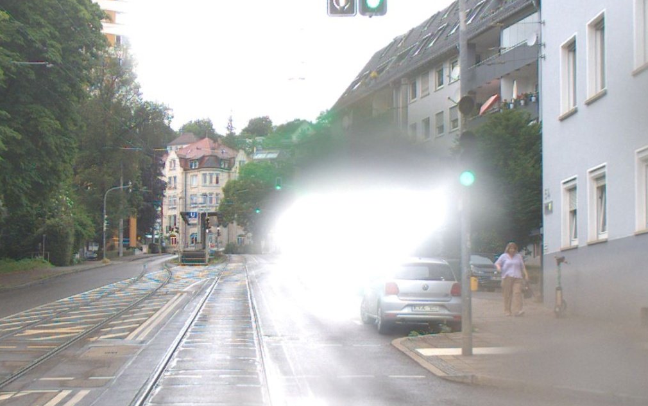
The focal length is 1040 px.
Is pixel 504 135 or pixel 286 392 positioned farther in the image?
pixel 504 135

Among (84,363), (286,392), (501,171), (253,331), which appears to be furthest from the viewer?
(501,171)

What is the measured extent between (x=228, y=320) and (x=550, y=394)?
1299 centimetres

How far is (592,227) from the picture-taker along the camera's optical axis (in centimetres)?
2231

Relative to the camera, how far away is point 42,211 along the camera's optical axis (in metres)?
60.9

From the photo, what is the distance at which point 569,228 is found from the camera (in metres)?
24.1

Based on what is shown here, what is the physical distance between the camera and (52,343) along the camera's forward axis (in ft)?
63.3

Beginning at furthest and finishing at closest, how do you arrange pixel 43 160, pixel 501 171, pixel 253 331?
pixel 43 160 → pixel 501 171 → pixel 253 331

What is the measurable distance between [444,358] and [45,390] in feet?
20.7

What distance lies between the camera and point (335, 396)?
12.2m

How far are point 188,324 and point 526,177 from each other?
24.7 meters

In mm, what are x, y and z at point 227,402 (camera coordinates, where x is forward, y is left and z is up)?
(11627, 1094, -2157)

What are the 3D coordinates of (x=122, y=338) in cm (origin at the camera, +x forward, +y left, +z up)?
(1988, 392, -251)

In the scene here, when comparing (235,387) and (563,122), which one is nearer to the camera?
(235,387)

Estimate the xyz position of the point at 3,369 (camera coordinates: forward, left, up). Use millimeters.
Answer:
(15252, 4821, -2377)

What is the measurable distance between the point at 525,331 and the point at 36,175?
42.6m

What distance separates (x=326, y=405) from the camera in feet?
37.8

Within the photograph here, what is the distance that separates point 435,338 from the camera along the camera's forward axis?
19259 mm

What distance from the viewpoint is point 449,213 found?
4615 centimetres

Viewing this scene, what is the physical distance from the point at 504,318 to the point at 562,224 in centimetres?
251

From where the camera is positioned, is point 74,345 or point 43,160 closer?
point 74,345

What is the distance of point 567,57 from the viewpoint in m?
24.5

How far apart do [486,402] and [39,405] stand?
5.08 meters
